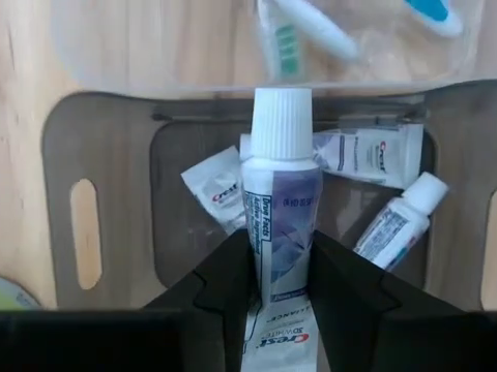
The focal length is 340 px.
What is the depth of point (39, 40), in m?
0.221
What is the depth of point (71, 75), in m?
0.221
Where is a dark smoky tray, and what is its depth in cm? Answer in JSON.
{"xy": [69, 134], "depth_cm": 22.8}
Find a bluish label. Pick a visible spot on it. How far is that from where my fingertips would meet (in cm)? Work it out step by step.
Where the fingertips would meet: at (279, 247), depth ≈ 11.0 cm
Bluish label: at (278, 191), depth ≈ 8.4 cm
Ahead = object depth - fingertip depth = 8.4 - 11.0 = -2.6 cm
Right of the fingertips ≈ -0.3 cm
Down from the fingertips ≈ -1.8 cm
Distance = sqrt(ahead^2 + right^2 + down^2) = sqrt((-2.6)^2 + (-0.3)^2 + (-1.8)^2) = 3.2 cm
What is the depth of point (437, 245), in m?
0.198
